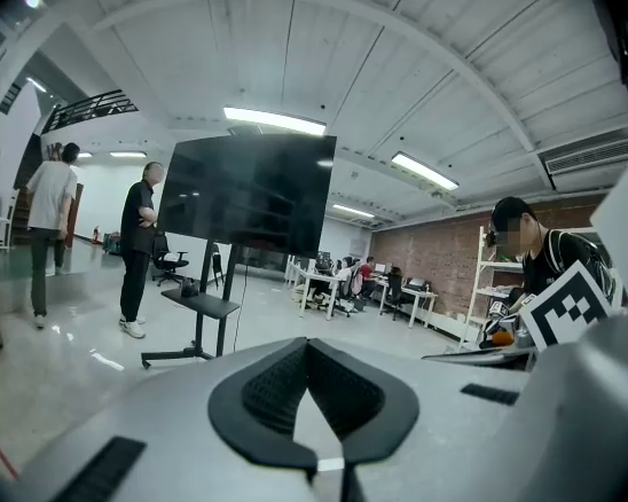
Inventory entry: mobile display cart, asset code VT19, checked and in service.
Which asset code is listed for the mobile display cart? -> The asset code listed is VT19.
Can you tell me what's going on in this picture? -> A wide-angle view past a dark gripper shows an open workspace with a large black display on a wheeled stand, a few people standing, and others sitting at desks in the background.
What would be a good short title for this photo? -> Gripper's view of a busy workspace
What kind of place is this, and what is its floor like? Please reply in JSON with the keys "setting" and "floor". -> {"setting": "indoor open-plan workspace", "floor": "pale and shiny"}
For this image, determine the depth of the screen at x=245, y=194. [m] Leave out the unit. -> 0.93
